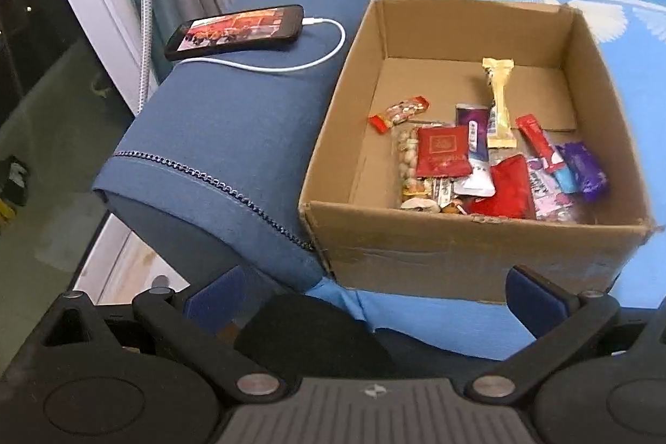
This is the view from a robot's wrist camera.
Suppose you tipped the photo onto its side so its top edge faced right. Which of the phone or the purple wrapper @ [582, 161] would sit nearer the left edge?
the purple wrapper
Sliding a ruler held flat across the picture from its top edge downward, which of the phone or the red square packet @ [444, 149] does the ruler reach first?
the phone
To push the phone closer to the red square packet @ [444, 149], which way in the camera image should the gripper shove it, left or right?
right
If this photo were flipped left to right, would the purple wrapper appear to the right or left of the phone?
left
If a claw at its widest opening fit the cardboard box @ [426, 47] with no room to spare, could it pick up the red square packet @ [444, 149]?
yes
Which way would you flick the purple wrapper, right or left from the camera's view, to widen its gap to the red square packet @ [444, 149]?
right
